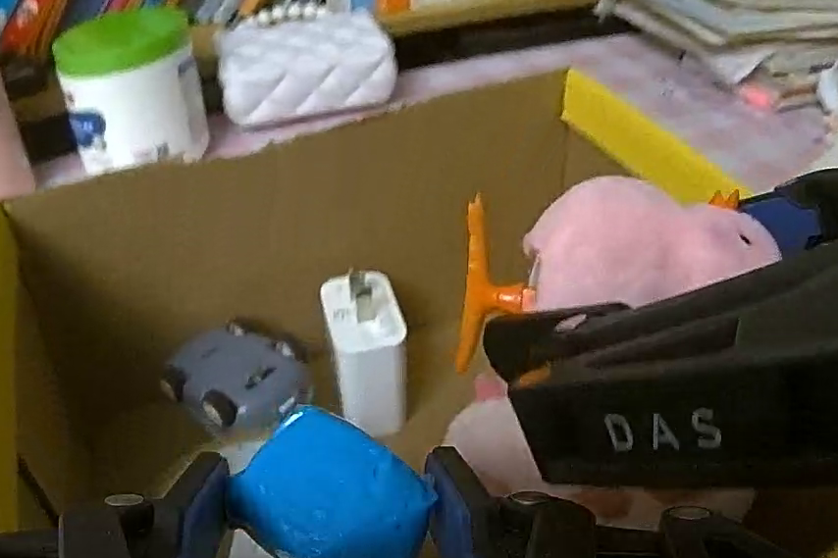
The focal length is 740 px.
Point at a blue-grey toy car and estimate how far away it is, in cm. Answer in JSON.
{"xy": [234, 377], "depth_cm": 26.6}
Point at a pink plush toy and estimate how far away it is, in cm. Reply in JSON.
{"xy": [615, 239], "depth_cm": 16.1}
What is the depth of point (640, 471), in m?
0.101
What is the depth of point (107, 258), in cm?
26.7
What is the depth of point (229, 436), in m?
0.255
